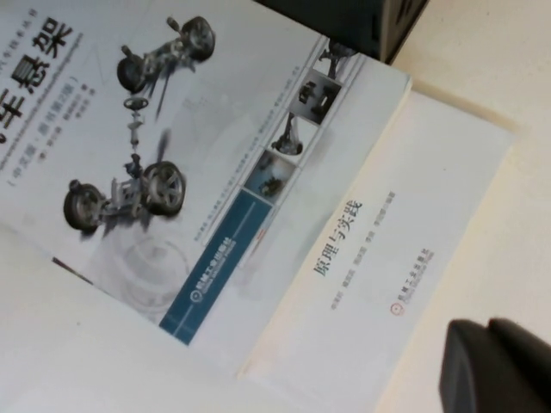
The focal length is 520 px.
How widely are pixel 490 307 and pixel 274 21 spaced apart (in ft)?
0.661

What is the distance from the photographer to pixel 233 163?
0.293 metres

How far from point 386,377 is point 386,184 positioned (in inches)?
4.28

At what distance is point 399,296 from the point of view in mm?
293

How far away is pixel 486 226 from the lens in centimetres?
29.7

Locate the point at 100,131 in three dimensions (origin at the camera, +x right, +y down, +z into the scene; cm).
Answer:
(-10.2, -5.1, 30.9)

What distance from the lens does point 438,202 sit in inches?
11.66

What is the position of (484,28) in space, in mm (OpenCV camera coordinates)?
(125, -112, 312)

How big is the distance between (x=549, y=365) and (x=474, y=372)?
0.045 ft

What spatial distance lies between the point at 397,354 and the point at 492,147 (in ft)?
0.420

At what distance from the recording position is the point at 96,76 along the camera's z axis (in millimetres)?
314

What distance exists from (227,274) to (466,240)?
137 mm

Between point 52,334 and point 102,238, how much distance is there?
0.079 m

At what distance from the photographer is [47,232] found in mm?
309

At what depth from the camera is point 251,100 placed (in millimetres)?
297

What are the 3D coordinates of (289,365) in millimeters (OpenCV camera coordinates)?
(9, 84, 300)

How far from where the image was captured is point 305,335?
0.300 meters

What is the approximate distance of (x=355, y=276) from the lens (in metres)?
0.299
